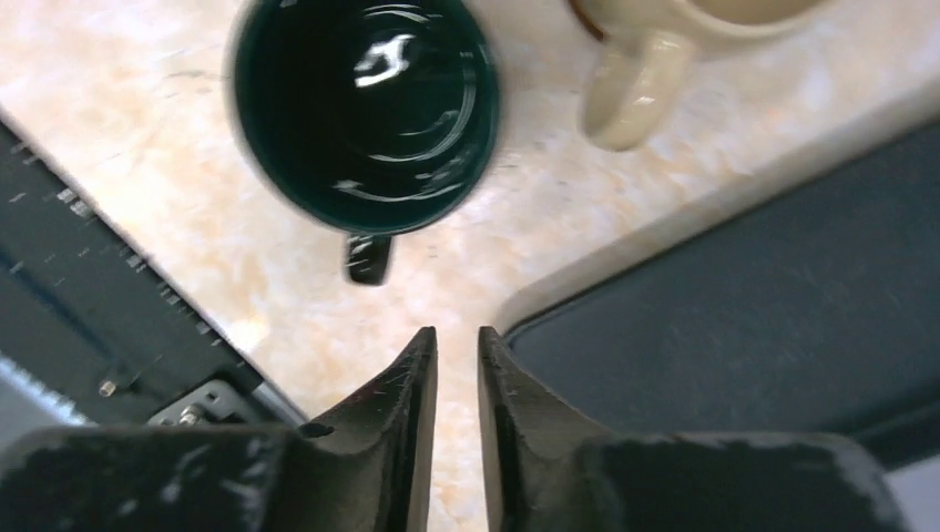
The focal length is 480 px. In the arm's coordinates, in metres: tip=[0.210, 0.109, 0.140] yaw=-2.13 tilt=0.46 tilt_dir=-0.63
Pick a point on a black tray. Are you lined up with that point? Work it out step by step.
Black tray: pixel (765, 331)
Going straight down, the gripper lands at: (453, 214)
Gap right in the picture ≈ 0.200 m
Gap up in the picture ≈ -0.079 m
Picture right, in the arm's axes = (cos(yaw), sin(yaw)) = (cos(-2.13), sin(-2.13)) = (-0.531, -0.848)
Picture up, in the arm's axes = (-sin(yaw), cos(yaw)) = (0.848, -0.531)
Move = gap right * picture right + gap up * picture up = 0.200 * (-0.531, -0.848) + (-0.079) * (0.848, -0.531) = (-0.173, -0.128) m
Target = tip + move = (0.210, 0.109) + (-0.173, -0.128) = (0.037, -0.019) m
Length of the move = sqrt((-0.173)^2 + (-0.128)^2) = 0.215 m
Lined up (within 0.02 m)? 0.215 >= 0.02, so no
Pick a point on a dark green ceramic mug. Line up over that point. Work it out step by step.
Dark green ceramic mug: pixel (367, 88)
Going straight down, the gripper lands at: (453, 214)
Gap right in the picture ≈ -0.040 m
Gap up in the picture ≈ 0.066 m
Picture right, in the arm's axes = (cos(yaw), sin(yaw)) = (cos(-2.13), sin(-2.13)) = (-0.531, -0.848)
Picture up, in the arm's axes = (-sin(yaw), cos(yaw)) = (0.848, -0.531)
Move = gap right * picture right + gap up * picture up = -0.040 * (-0.531, -0.848) + 0.066 * (0.848, -0.531) = (0.077, -0.001) m
Target = tip + move = (0.210, 0.109) + (0.077, -0.001) = (0.287, 0.108) m
Length of the move = sqrt(0.077^2 + (-0.001)^2) = 0.077 m
Already lined up (within 0.02 m)? 0.077 >= 0.02, so no
